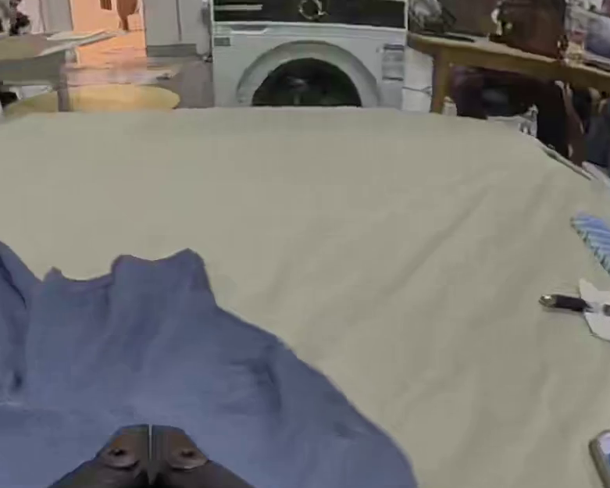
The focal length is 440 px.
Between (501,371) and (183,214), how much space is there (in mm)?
372

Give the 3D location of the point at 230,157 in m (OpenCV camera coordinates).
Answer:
(-0.114, -0.137, 0.691)

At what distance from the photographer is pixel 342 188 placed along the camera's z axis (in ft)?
1.99

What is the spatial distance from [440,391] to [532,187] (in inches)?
19.74

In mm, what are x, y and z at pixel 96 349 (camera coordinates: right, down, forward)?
(-145, 78, 287)

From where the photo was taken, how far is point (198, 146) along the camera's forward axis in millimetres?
736

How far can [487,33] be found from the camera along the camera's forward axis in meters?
1.49

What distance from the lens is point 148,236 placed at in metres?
0.45

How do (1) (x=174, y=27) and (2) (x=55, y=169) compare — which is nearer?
(2) (x=55, y=169)

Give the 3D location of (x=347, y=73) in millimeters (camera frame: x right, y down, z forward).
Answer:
(150, -497, 1279)

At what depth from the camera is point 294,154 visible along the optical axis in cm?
72.4

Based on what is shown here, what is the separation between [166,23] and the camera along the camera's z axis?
212.19 inches

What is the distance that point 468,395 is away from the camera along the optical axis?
311 mm

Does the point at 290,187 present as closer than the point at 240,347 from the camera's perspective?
No

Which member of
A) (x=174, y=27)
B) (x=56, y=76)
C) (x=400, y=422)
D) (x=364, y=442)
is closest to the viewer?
(x=364, y=442)

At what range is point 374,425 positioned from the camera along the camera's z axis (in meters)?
0.26

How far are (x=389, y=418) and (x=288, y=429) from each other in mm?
74

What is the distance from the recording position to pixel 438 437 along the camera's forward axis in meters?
0.28

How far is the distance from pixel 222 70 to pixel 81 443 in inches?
47.74

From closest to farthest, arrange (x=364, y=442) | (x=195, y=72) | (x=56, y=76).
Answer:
(x=364, y=442), (x=56, y=76), (x=195, y=72)

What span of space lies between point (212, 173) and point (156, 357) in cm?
38.1

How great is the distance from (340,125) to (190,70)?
4.53 meters

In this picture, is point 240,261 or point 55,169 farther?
point 55,169
